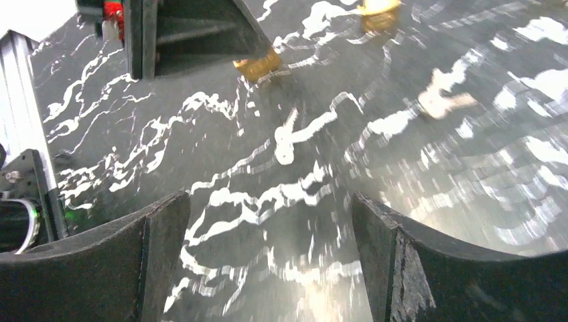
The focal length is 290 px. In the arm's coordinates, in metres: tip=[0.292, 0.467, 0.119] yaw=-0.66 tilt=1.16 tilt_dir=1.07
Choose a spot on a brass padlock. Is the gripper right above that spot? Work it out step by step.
Brass padlock: pixel (255, 68)
Where the gripper would land: (316, 214)
Error right in the image ≈ -0.050 m
Error up in the image ≈ 0.138 m
Image right, in the arm's axes = (cos(yaw), sin(yaw)) = (cos(-0.66), sin(-0.66)) = (0.790, -0.613)
Image up, in the arm's axes = (-sin(yaw), cos(yaw)) = (0.613, 0.790)
Move = error right × image right + error up × image up = -0.050 × (0.790, -0.613) + 0.138 × (0.613, 0.790) = (0.045, 0.140) m
Goal = tip + move = (0.292, 0.467) + (0.045, 0.140) = (0.337, 0.607) m
Length of the move = √(0.045² + 0.140²) = 0.147 m
Lined up (within 0.02 m)? 0.147 ≥ 0.02, so no
